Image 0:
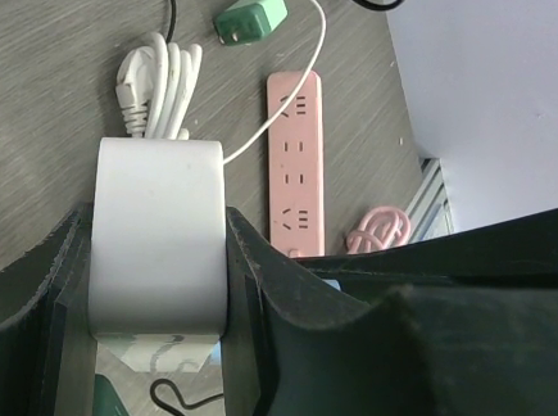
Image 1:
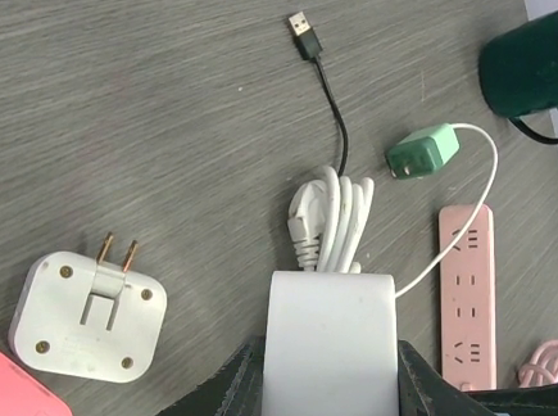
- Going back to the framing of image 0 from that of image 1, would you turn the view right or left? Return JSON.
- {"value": "right"}
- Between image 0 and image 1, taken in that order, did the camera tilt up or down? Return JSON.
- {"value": "up"}
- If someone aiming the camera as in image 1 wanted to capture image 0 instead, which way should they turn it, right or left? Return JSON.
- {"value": "right"}
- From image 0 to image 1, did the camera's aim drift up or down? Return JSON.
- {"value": "up"}
